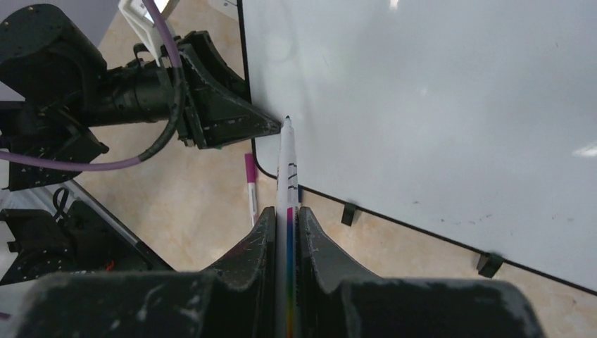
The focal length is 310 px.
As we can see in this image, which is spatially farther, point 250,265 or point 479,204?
point 479,204

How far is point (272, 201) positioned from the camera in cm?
41.3

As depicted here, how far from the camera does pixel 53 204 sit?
53.3 centimetres

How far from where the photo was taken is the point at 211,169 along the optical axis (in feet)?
1.47

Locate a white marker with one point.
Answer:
(287, 169)

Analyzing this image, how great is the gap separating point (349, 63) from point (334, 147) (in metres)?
0.09

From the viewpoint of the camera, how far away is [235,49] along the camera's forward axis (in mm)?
466

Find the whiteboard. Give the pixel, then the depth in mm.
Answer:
(436, 105), 256 mm

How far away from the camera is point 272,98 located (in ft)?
1.06

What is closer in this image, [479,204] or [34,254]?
[479,204]

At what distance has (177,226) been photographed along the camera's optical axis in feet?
1.49

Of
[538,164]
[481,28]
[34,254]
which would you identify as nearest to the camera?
[481,28]

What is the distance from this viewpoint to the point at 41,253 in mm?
357

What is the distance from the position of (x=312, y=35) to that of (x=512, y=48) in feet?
0.51

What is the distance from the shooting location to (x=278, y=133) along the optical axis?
0.33 meters

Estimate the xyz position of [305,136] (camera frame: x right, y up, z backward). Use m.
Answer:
(0.008, 0.037, -0.333)

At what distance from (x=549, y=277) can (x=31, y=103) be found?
1.608ft

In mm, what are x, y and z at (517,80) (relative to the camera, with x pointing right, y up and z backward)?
(155, 64, -214)

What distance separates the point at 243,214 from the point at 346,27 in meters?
0.27
